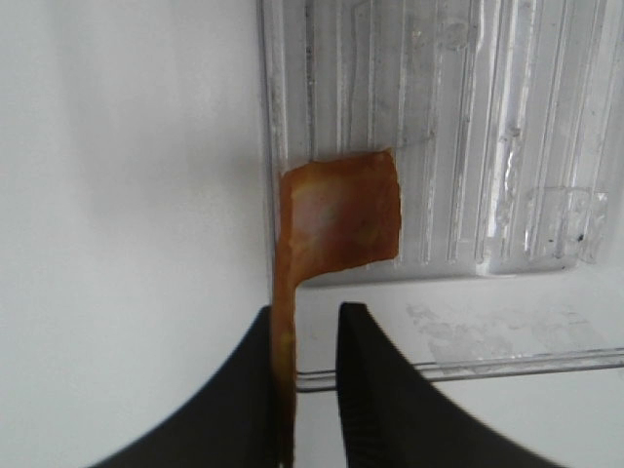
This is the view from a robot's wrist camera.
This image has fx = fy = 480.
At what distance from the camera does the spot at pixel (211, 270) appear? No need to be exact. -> ~18 centimeters
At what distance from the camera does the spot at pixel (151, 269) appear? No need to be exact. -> ~18 centimeters
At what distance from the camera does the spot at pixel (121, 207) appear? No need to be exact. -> ~17 centimeters
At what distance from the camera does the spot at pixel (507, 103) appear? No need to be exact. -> ~17 centimeters
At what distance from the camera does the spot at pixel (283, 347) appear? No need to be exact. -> ~10 centimeters
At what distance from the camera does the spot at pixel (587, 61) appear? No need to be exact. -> ~17 centimeters
